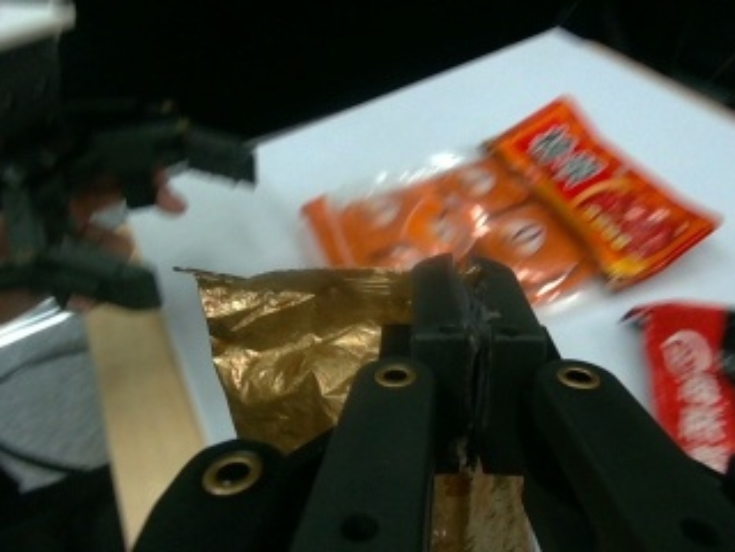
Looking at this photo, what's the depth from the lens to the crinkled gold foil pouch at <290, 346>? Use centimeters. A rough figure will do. The camera is 12 centimeters from the crinkled gold foil pouch at <290, 346>.
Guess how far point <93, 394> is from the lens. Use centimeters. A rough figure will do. Depth: 109 centimeters.
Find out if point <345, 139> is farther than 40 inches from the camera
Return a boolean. False
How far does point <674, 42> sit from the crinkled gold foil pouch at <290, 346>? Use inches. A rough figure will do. Straight line: 62 inches.
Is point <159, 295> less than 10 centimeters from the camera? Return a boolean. False
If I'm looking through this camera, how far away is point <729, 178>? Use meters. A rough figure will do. The depth is 0.38 meters.
